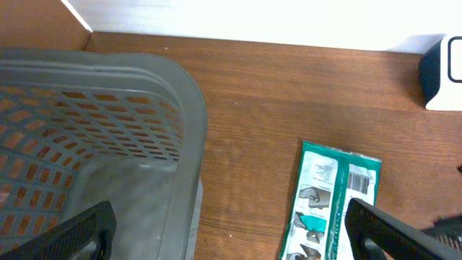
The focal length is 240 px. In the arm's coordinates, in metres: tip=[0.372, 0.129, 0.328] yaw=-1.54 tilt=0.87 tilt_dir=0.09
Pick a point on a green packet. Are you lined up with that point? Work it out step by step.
Green packet: at (339, 173)
Spot straight below the gripper: (243, 227)
Offset right in the picture: about 0.172 m
Offset up in the picture: about 0.091 m
Picture right, in the arm's axes = (cos(yaw), sin(yaw)) = (cos(-1.54), sin(-1.54)) = (0.031, -1.000)
Picture up, in the arm's axes = (-sin(yaw), cos(yaw)) = (1.000, 0.031)
Move = offset right * picture right + offset up * picture up = 0.172 * (0.031, -1.000) + 0.091 * (1.000, 0.031) = (0.096, -0.169) m
New position = tip + move = (0.372, 0.129) + (0.096, -0.169) = (0.468, -0.040) m
Length of the move = sqrt(0.096^2 + (-0.169)^2) = 0.194 m
Lined up (within 0.02 m)? 0.194 >= 0.02, so no
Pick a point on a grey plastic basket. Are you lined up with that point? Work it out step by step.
Grey plastic basket: at (103, 123)
Spot straight below the gripper: (243, 227)
Offset right in the picture: about -0.186 m
Offset up in the picture: about 0.126 m
Picture right, in the arm's axes = (cos(yaw), sin(yaw)) = (cos(-1.54), sin(-1.54)) = (0.031, -1.000)
Picture up, in the arm's axes = (-sin(yaw), cos(yaw)) = (1.000, 0.031)
Move = offset right * picture right + offset up * picture up = -0.186 * (0.031, -1.000) + 0.126 * (1.000, 0.031) = (0.120, 0.190) m
New position = tip + move = (0.372, 0.129) + (0.120, 0.190) = (0.492, 0.319) m
Length of the move = sqrt(0.120^2 + 0.190^2) = 0.225 m
Lined up (within 0.02 m)? 0.225 >= 0.02, so no
